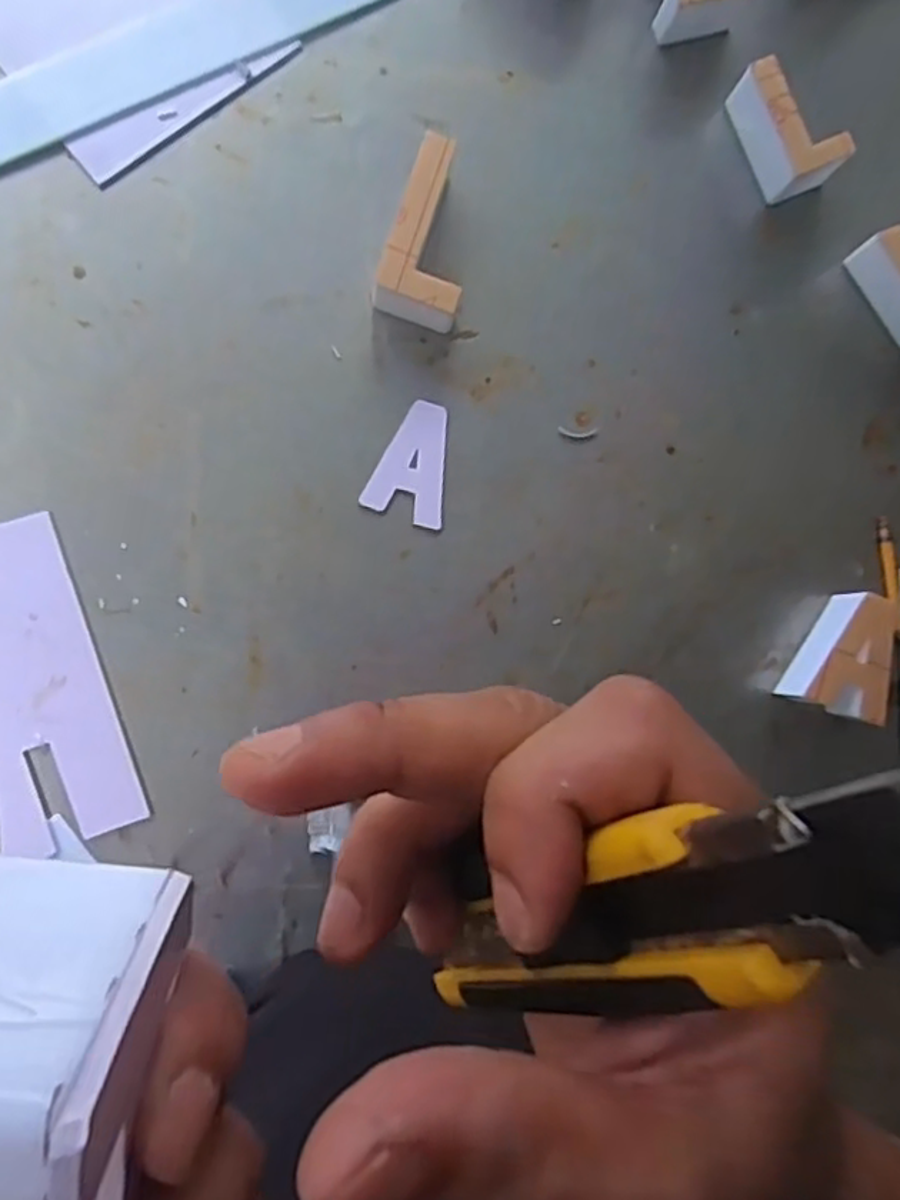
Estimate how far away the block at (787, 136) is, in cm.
60.3
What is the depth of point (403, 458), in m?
0.578
